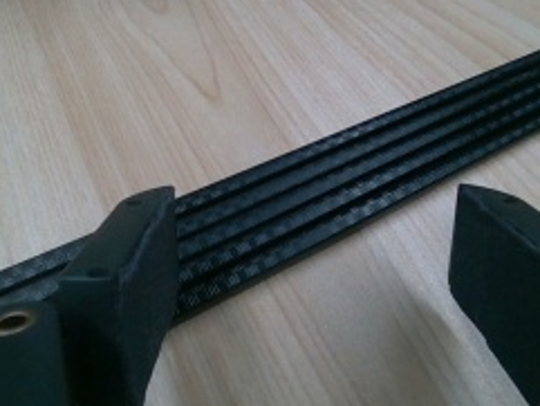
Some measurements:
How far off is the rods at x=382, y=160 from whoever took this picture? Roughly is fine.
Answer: about 5in
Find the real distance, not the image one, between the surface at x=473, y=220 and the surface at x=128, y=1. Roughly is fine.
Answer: about 6in
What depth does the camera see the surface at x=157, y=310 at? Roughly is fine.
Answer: about 3in
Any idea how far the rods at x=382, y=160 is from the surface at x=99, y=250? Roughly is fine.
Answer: about 3in
